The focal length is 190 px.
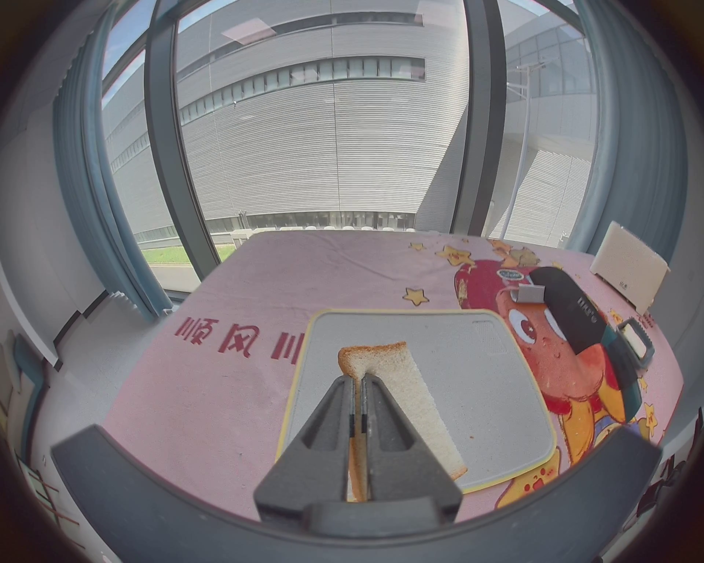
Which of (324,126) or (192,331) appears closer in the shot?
(192,331)

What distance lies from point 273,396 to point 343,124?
2.770 feet

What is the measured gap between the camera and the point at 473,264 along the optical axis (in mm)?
367

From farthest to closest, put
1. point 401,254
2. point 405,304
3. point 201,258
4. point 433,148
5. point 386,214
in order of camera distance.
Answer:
point 201,258 → point 386,214 → point 433,148 → point 401,254 → point 405,304

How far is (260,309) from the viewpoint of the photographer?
279 mm

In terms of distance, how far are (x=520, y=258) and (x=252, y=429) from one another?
2.008ft

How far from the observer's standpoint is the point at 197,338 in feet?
0.75

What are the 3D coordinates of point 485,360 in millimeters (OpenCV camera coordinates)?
(156, 93, 188)

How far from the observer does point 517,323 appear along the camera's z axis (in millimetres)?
231

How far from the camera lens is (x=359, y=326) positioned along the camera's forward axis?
0.807 ft

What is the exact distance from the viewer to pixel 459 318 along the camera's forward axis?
248 mm

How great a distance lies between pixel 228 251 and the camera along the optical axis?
1045 mm

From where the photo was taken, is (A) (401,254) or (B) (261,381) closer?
(B) (261,381)

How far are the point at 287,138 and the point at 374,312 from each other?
0.80 m

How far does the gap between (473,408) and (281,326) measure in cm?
24.8

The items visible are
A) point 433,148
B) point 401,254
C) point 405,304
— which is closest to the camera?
point 405,304

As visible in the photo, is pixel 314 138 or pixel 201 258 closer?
pixel 314 138

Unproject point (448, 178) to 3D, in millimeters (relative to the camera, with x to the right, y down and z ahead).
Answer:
(395, -421, 682)

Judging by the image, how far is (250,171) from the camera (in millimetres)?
753

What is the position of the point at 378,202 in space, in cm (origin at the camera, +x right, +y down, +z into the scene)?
(11.4, -33.5, 78.6)

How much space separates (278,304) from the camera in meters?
0.29

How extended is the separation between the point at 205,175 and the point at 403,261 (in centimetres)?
107.7

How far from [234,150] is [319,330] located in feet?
3.10
